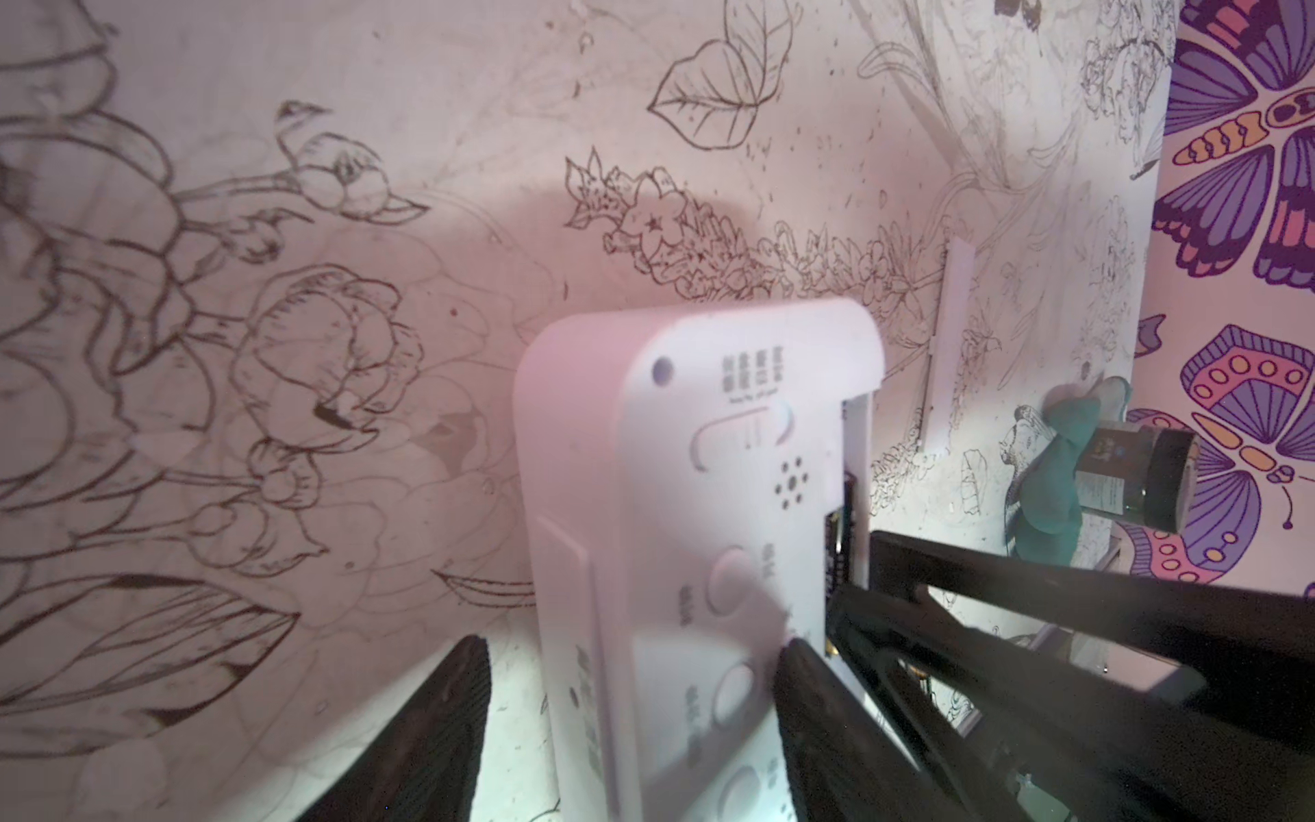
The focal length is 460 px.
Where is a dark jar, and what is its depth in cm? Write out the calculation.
Position in the image: (1132, 477)
Edges: (1126, 522), (1143, 428)
Apparent span = √((1143 - 1126)² + (522 - 428)²) = 96 px
Actual span ≈ 6.3 cm
Distance from the camera = focal length × actual span / apparent span = 460 × 6.3 / 96 = 30.2 cm
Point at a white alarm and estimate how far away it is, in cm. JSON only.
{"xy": [711, 462], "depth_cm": 7.8}
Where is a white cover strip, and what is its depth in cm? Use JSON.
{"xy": [948, 319], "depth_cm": 21.9}
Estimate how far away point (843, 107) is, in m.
0.16
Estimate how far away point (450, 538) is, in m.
0.10
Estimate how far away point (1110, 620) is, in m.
0.10
